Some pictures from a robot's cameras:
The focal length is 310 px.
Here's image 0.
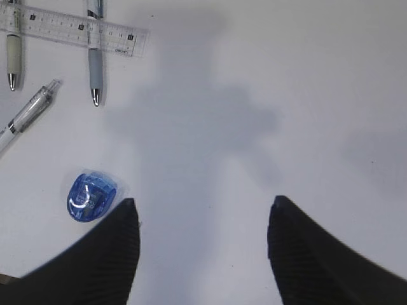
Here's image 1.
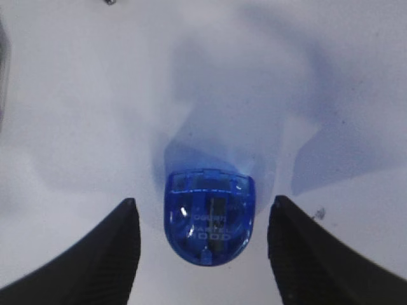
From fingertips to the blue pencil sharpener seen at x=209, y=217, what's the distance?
~0.007 meters

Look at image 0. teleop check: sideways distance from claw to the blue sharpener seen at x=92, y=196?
0.096 meters to the left

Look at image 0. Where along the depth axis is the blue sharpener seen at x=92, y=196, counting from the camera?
~0.283 meters

